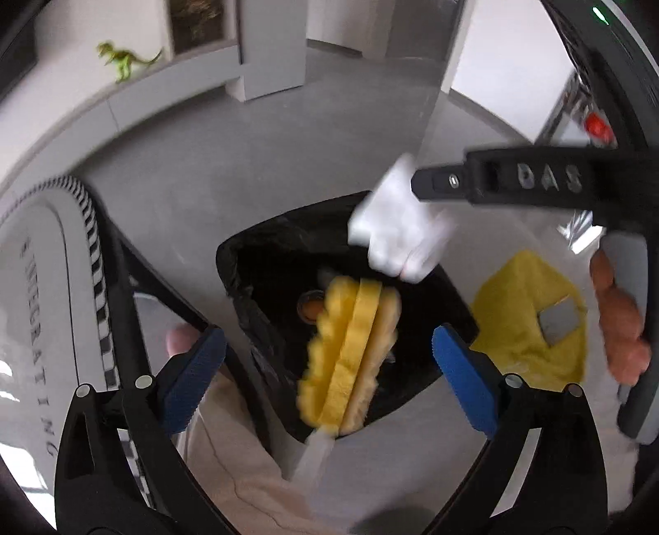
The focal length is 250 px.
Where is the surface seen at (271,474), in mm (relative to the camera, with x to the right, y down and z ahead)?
(-66, 235, 204)

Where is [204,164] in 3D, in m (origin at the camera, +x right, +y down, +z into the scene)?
(-0.499, -0.387, 0.863)

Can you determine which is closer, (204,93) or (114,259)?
(114,259)

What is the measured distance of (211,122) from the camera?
3.391ft

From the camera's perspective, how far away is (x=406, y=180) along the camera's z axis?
194 mm

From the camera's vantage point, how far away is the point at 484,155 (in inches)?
2.63

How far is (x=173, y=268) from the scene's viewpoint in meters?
0.63

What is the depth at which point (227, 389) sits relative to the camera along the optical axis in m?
0.39

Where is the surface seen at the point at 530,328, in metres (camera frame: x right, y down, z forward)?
(0.340, 0.112, 0.324)

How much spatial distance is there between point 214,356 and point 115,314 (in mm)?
111

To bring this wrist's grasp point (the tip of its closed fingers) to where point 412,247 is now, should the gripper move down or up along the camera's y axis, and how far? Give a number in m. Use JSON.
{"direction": "up", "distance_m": 0.047}

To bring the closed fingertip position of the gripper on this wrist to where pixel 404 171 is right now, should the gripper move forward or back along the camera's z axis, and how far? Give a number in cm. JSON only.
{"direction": "forward", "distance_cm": 6.7}

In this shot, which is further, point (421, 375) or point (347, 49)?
point (347, 49)

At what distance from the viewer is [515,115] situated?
1.19 meters

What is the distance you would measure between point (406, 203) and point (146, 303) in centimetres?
71.6

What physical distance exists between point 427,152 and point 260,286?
91.8cm

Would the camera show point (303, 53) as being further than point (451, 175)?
Yes

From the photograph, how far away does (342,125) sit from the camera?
103.5 cm

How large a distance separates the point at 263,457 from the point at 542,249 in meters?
1.12

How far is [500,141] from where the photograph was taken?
1170 millimetres

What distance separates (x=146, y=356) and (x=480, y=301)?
24.12 inches

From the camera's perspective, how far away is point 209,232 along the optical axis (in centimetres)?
70.2

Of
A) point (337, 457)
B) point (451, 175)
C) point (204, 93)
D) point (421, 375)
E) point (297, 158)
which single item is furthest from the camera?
point (204, 93)

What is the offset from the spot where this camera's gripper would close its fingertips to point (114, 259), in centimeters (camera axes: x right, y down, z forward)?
(-18.4, -3.8, 2.9)

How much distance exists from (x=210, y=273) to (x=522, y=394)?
697 mm

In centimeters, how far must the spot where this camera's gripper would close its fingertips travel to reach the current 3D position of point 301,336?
41.8

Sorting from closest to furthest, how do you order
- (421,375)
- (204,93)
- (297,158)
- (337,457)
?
1. (421,375)
2. (337,457)
3. (297,158)
4. (204,93)
